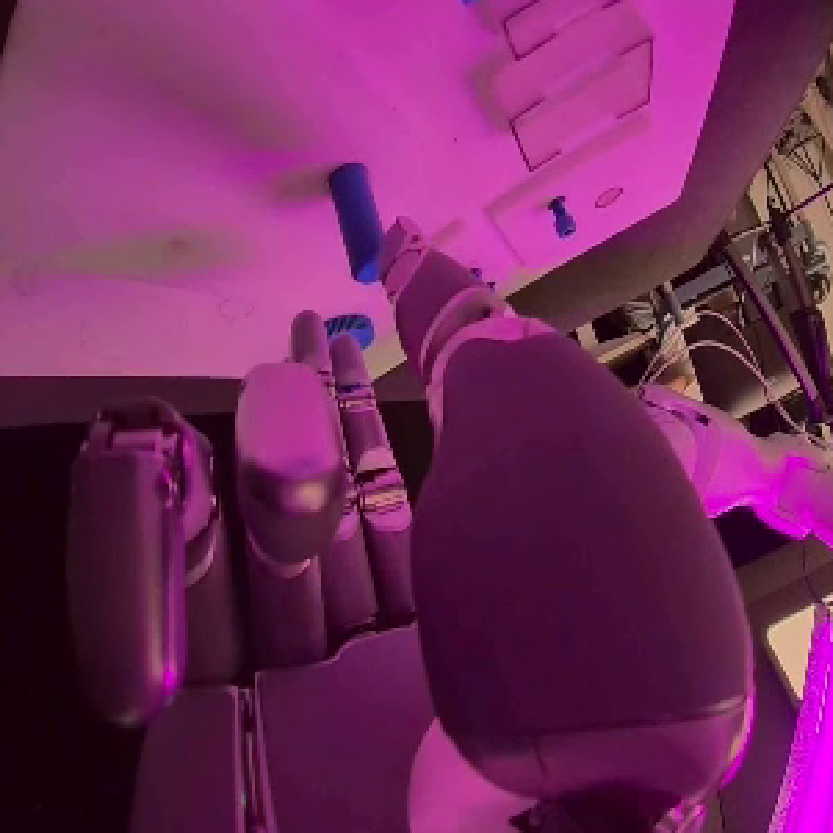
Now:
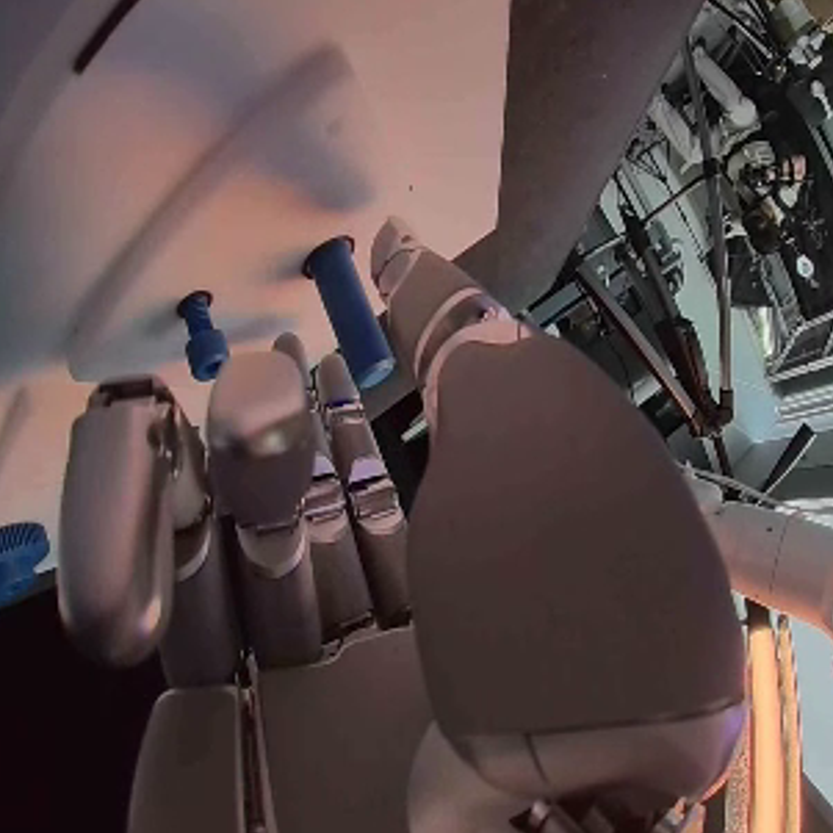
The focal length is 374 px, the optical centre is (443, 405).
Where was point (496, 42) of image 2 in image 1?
[700, 109]
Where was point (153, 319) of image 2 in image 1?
[537, 203]
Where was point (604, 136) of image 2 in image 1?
[751, 149]
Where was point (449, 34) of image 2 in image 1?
[684, 107]
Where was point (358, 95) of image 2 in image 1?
[646, 128]
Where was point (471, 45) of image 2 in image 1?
[690, 111]
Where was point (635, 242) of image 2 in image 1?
[778, 233]
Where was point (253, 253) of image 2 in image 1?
[585, 185]
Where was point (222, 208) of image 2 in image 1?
[589, 163]
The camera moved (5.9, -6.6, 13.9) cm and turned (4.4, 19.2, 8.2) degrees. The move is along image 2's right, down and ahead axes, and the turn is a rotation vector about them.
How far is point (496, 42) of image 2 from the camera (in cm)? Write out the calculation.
In image 1: (700, 109)
Lens distortion: too large to triangulate
Estimated depth ≈ 9.6 cm
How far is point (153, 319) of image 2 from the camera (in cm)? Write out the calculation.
In image 1: (537, 203)
Lens distortion: too large to triangulate
Estimated depth ≈ 9.4 cm
